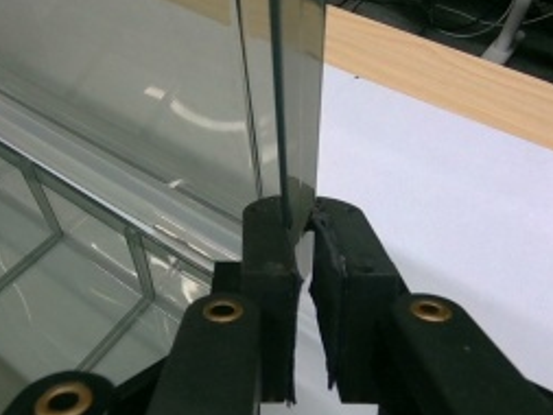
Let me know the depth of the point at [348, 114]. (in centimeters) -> Depth: 24.4 cm.
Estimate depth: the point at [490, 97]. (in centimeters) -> It's about 29.8 cm away.
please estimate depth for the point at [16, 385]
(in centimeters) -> About 14.7 cm from the camera.
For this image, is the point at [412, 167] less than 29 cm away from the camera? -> Yes
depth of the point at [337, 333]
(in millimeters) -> Somewhere near 79 mm.
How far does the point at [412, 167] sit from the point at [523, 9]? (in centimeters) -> About 137.5 cm, straight-line.
